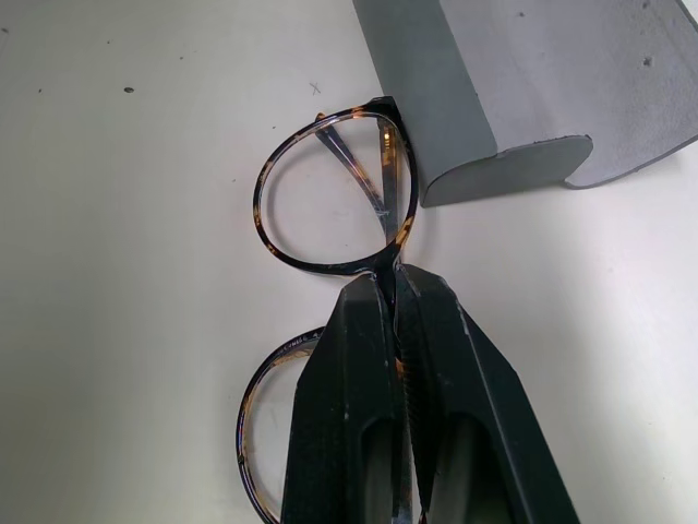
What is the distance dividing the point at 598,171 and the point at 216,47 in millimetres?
142

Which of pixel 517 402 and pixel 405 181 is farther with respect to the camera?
pixel 405 181

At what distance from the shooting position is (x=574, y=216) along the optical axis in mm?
144

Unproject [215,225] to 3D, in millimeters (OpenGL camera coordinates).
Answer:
(-38, 10, -126)

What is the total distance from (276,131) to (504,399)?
0.110 meters

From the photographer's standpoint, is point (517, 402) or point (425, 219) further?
point (425, 219)

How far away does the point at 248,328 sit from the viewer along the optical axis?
11.8 centimetres

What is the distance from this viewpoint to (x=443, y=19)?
5.50 inches

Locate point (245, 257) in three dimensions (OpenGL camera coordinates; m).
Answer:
(-0.028, 0.001, -0.124)

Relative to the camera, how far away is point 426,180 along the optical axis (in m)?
0.127

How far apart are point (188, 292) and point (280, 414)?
4.2 cm

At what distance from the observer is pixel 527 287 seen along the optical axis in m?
0.131

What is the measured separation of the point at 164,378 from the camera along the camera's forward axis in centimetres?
11.0

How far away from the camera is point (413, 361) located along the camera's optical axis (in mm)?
71

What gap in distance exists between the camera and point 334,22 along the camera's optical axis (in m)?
0.166
